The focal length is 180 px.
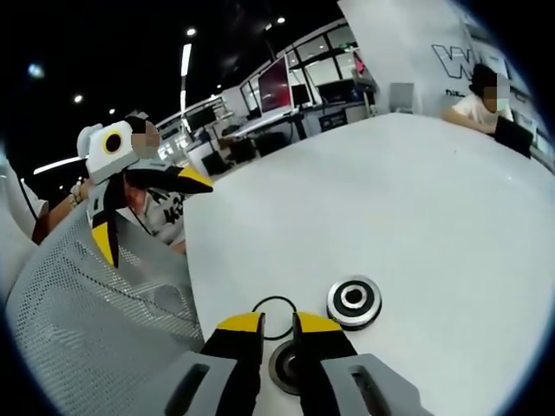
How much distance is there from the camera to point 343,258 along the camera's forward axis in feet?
0.569

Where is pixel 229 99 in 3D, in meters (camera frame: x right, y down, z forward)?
(-1.464, -3.580, 4.371)

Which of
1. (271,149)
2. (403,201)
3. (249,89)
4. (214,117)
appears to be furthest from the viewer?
(249,89)

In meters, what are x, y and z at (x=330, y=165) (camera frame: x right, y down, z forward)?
(0.110, -0.120, 0.368)

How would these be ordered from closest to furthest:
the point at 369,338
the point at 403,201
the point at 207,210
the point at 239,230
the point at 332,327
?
the point at 332,327 < the point at 369,338 < the point at 403,201 < the point at 239,230 < the point at 207,210

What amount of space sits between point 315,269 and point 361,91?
2564 millimetres

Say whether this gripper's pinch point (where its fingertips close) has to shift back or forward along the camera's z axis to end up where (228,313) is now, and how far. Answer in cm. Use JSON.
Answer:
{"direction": "forward", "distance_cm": 3.6}

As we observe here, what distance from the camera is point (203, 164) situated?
3.395 meters

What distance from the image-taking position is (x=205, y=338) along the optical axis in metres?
0.141

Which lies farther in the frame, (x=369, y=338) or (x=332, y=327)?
(x=369, y=338)

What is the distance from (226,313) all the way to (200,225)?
212mm

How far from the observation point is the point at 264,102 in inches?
30.08

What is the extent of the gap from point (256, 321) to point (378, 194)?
0.234 meters

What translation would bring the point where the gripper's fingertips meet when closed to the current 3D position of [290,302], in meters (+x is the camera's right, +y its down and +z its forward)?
(0.006, 0.012, 0.028)

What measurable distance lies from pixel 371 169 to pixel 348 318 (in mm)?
284

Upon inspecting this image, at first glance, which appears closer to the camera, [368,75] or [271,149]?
[368,75]

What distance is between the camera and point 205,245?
0.270m

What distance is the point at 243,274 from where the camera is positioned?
0.199m

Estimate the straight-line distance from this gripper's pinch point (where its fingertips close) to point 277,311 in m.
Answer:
0.032

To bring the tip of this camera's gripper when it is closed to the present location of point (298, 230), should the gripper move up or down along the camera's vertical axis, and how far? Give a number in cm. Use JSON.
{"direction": "up", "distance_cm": 5.0}

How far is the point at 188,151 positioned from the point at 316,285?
3919mm

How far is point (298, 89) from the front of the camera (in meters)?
2.226

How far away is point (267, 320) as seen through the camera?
0.477 ft

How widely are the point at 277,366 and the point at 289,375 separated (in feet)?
0.038

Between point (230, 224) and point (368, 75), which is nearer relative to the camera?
point (230, 224)

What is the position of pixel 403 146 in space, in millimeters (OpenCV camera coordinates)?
(309, -185, 352)

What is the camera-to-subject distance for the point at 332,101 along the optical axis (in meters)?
1.971
